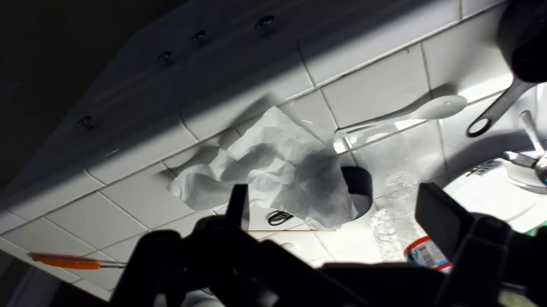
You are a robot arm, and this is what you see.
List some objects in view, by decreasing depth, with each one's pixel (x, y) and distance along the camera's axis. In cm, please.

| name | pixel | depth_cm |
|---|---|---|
| orange-handled utensil | [51, 261] | 53.4 |
| black scissors | [277, 217] | 49.0 |
| clear plastic bottle | [395, 227] | 43.1 |
| crumpled white paper towel | [285, 168] | 42.2 |
| metal spoon | [442, 107] | 36.5 |
| black pan | [522, 33] | 27.5 |

